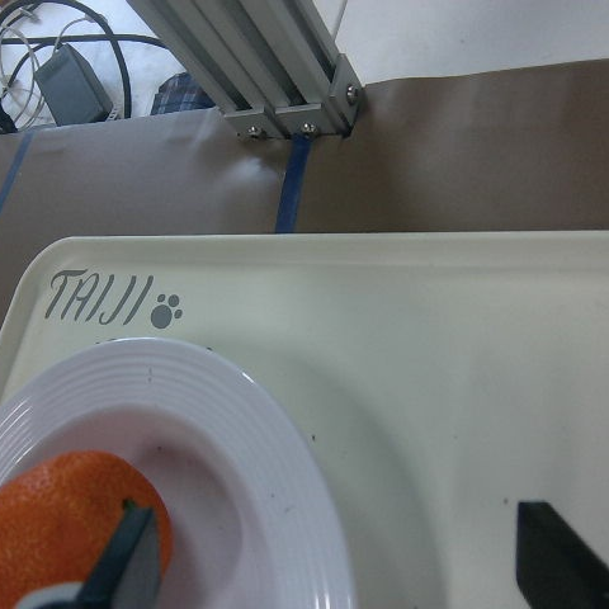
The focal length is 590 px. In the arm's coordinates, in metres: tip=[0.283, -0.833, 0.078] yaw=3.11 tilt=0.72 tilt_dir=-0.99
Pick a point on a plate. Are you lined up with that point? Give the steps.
Plate: at (261, 432)
Spot straight below the gripper: (404, 540)
Gap right in the image ≈ -0.043 m
Gap up in the image ≈ 0.039 m
Image right, in the arm's axes = (cos(yaw), sin(yaw)) = (cos(3.11), sin(3.11)) = (-1.000, 0.032)
Image up, in the arm's axes = (-sin(yaw), cos(yaw)) = (-0.032, -1.000)
Move = gap right × image right + gap up × image up = -0.043 × (-1.000, 0.032) + 0.039 × (-0.032, -1.000) = (0.042, -0.040) m
Target = tip + move = (0.283, -0.833) + (0.042, -0.040) = (0.325, -0.873) m
Distance to move = √(0.042² + (-0.040)²) = 0.058 m
Lined up (within 0.02 m)? 0.058 ≥ 0.02, so no
